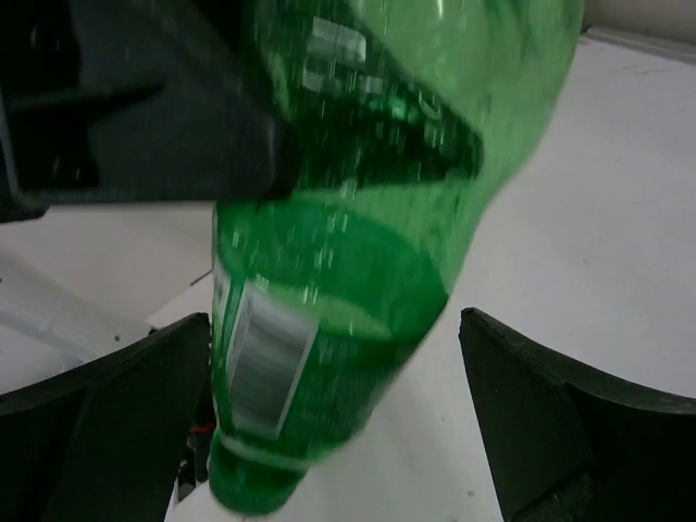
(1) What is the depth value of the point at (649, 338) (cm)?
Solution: 36.1 centimetres.
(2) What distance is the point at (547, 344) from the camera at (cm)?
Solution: 40.4 centimetres.
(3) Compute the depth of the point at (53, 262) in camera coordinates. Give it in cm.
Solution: 71.6 centimetres.
